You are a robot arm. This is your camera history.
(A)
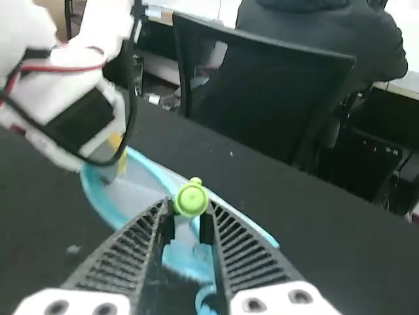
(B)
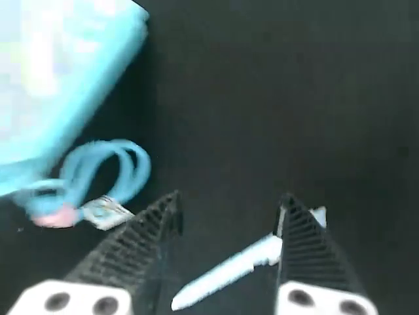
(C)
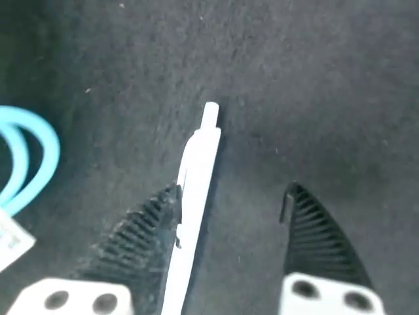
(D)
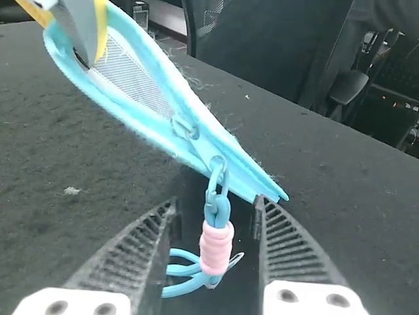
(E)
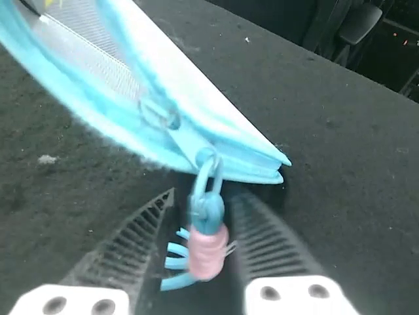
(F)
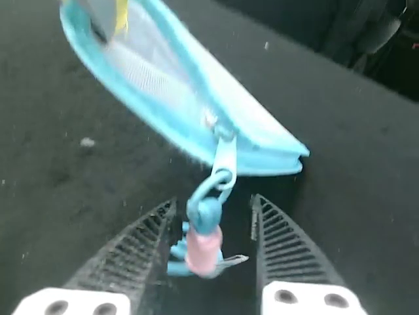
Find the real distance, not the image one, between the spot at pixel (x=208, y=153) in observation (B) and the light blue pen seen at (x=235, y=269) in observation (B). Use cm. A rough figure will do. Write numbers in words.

ten centimetres

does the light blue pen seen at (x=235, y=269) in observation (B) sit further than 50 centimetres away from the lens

no

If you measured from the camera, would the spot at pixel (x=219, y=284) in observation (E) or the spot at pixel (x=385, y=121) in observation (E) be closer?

the spot at pixel (x=219, y=284) in observation (E)

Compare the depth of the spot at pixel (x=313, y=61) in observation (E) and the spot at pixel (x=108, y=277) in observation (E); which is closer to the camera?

the spot at pixel (x=108, y=277) in observation (E)

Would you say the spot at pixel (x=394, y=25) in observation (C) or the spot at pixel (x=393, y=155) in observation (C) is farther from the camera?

the spot at pixel (x=393, y=155) in observation (C)

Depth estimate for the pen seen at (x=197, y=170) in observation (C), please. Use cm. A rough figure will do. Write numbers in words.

thirteen centimetres

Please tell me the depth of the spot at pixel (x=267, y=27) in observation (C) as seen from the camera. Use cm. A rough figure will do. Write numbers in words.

eleven centimetres

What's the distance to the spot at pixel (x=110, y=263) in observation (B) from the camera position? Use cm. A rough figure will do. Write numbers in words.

nine centimetres

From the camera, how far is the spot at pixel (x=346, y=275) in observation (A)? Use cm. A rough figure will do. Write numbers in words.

thirty-two centimetres

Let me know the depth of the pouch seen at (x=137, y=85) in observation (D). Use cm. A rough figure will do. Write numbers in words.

nineteen centimetres

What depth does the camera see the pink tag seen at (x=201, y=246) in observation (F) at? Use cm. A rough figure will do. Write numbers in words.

twelve centimetres

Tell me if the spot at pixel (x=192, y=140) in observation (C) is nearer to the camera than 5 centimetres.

no

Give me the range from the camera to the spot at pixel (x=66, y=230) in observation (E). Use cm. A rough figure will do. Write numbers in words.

twenty centimetres

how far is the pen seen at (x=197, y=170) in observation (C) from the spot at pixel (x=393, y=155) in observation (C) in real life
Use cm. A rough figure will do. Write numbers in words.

nine centimetres

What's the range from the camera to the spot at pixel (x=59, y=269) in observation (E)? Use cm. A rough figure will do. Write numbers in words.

nineteen centimetres

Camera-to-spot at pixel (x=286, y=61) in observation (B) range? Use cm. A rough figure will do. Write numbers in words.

twenty-six centimetres

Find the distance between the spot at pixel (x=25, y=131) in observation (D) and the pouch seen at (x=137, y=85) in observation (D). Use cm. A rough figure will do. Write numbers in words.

eighteen centimetres

